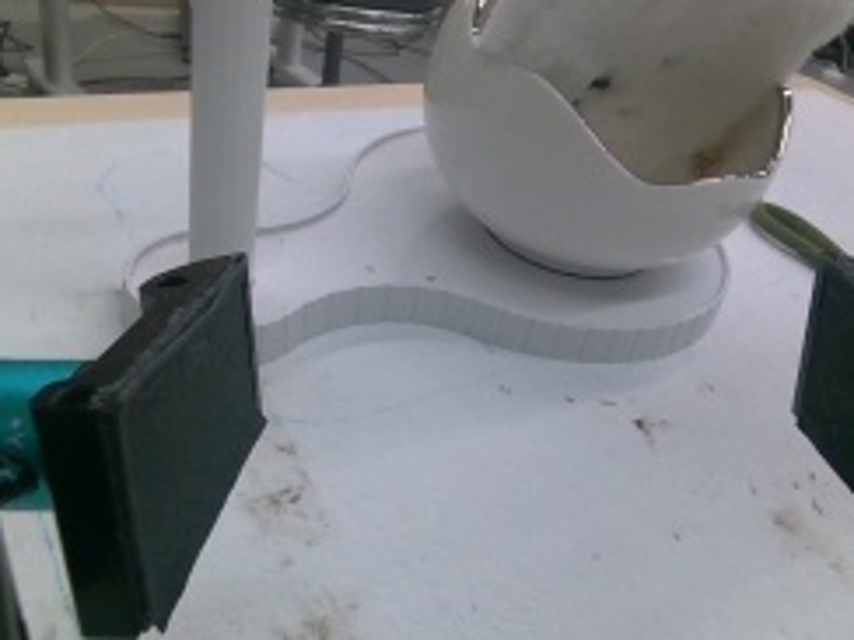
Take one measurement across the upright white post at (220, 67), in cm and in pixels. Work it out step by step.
Physical size: about 2.0 cm
Opposite edges: (192, 66), (269, 69)
Apparent size = sqrt((269 - 192)^2 + (69 - 66)^2) = 77 px
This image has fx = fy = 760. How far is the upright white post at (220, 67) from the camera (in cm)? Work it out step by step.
Distance from the camera = focal length * physical size / apparent size = 760 * 2.0 / 77 = 19.7 cm
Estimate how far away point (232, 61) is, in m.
0.202
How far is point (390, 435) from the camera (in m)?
0.225
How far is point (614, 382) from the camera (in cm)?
26.8
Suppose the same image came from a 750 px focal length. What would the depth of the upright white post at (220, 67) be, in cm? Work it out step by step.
Distance from the camera = focal length * physical size / apparent size = 750 * 2.0 / 77 = 19.5 cm
